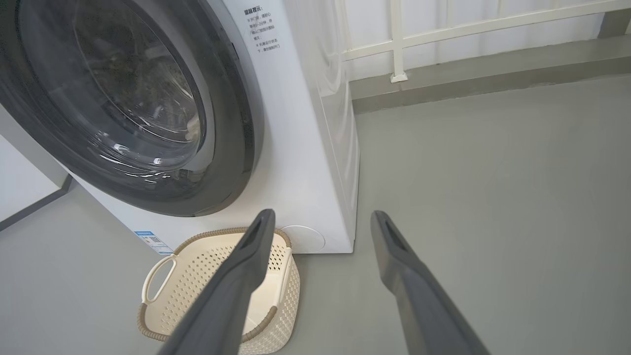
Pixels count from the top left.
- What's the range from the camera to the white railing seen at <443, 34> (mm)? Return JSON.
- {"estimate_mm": 933}
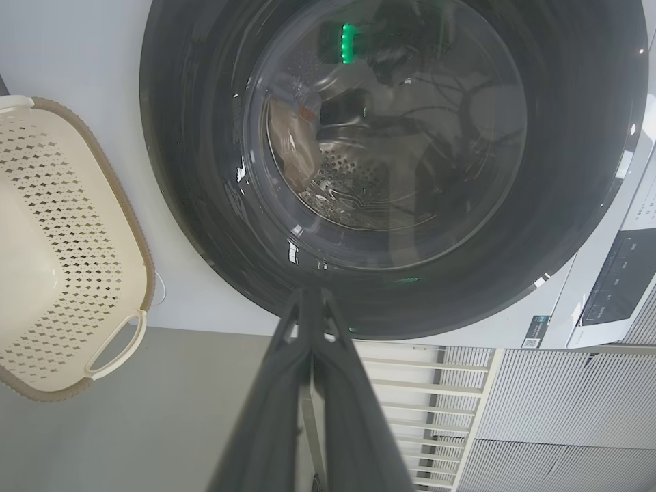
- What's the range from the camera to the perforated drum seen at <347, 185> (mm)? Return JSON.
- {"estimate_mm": 411}
